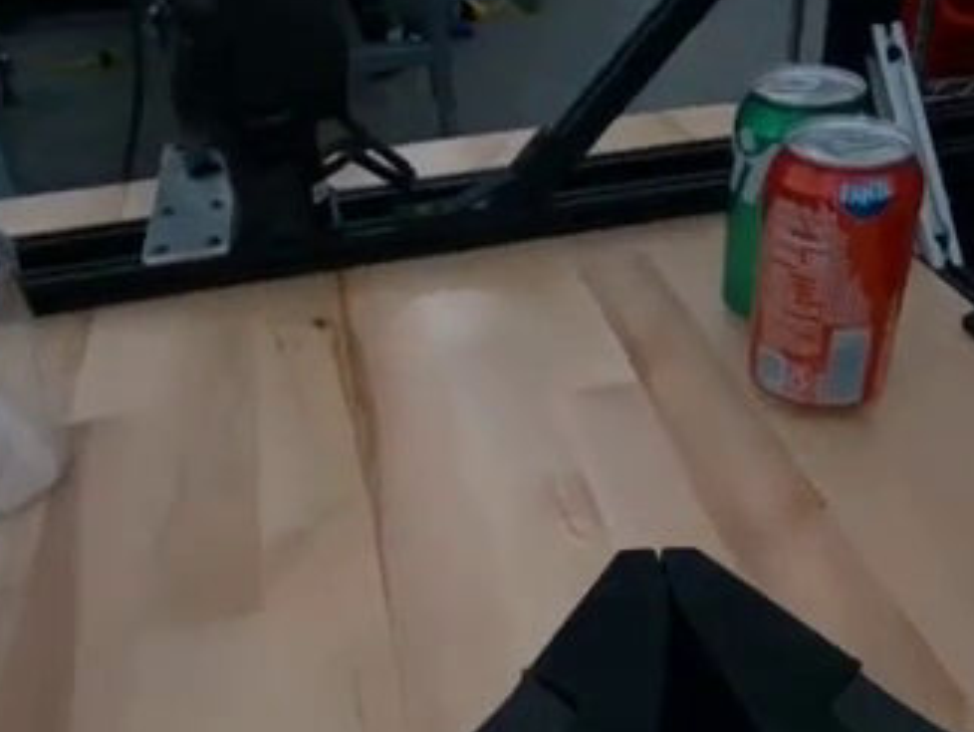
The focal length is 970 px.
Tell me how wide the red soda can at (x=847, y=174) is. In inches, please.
~2.4 inches

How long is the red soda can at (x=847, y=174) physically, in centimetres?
~12.6 centimetres

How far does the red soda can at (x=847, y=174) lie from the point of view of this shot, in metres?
~0.387 metres

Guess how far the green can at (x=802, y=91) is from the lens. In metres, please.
~0.445 metres

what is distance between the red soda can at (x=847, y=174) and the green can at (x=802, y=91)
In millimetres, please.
~80 millimetres

